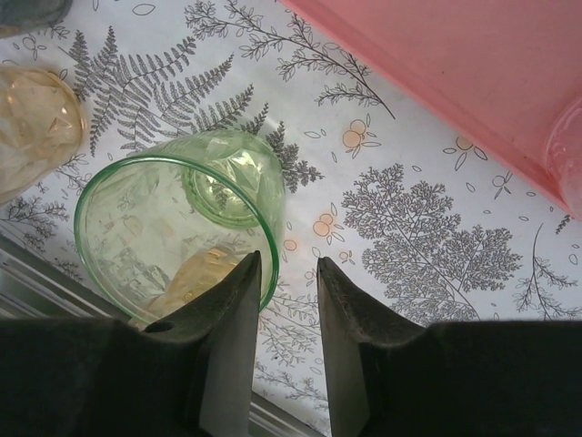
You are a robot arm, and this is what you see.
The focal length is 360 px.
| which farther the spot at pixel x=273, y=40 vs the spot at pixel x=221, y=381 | the spot at pixel x=273, y=40 |
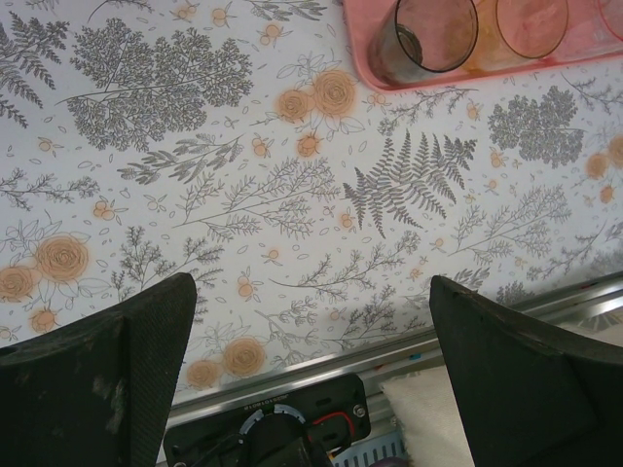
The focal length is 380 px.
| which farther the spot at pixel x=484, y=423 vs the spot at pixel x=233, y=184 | the spot at pixel x=233, y=184 |
